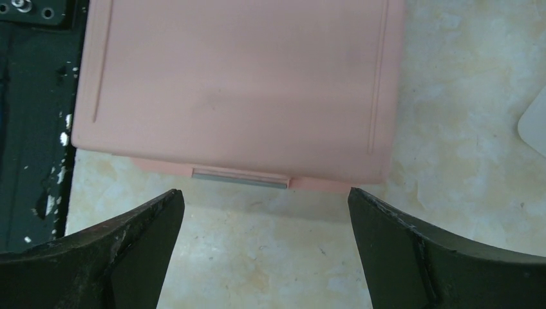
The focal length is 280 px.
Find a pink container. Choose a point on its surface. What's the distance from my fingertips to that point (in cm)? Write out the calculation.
Where the fingertips would meet: at (265, 194), depth ≈ 14.9 cm
Pink container: at (237, 89), depth ≈ 16.0 cm
Forward = object depth - fingertip depth = 16.0 - 14.9 = 1.1 cm
Right of the fingertips ≈ -1.6 cm
Down from the fingertips ≈ -5.9 cm
Total distance = sqrt(forward^2 + right^2 + down^2) = sqrt(1.1^2 + (-1.6)^2 + (-5.9)^2) = 6.2 cm
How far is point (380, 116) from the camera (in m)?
0.16
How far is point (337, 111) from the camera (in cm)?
15.9
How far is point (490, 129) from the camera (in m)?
0.24
